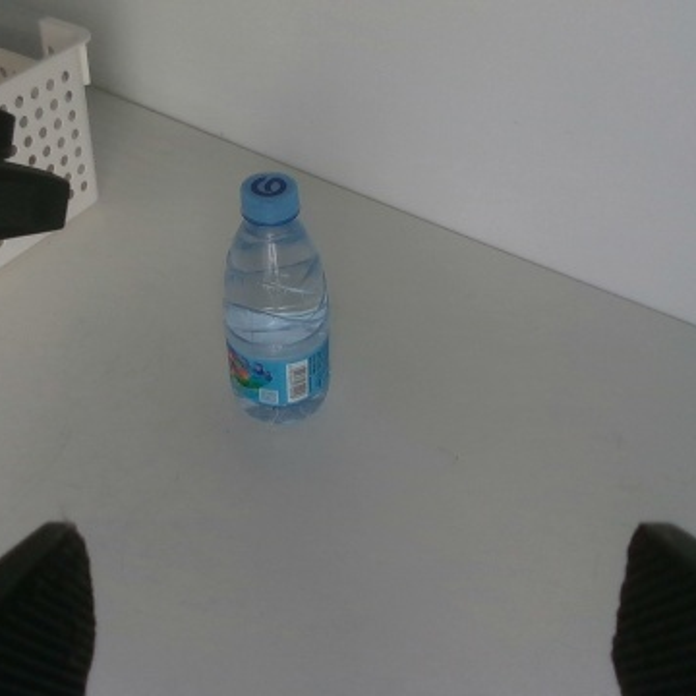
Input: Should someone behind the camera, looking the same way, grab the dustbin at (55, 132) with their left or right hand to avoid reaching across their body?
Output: Left.
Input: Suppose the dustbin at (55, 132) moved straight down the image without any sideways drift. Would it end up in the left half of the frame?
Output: Yes.
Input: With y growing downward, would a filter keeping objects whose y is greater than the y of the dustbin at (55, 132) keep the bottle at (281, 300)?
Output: Yes.
